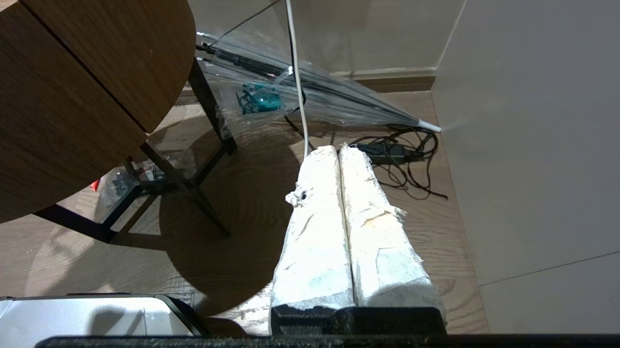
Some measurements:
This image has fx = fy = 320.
- the surface at x=425, y=155 observed depth (cm): 76
- distance from camera to the surface at x=27, y=155 (cm): 24
- the surface at x=104, y=245 distance from lens (cm): 71
- lens-to-surface at x=562, y=116 distance (cm): 39
- the surface at x=562, y=73 range from camera (cm): 39
- the surface at x=597, y=293 distance from viewpoint (cm): 35
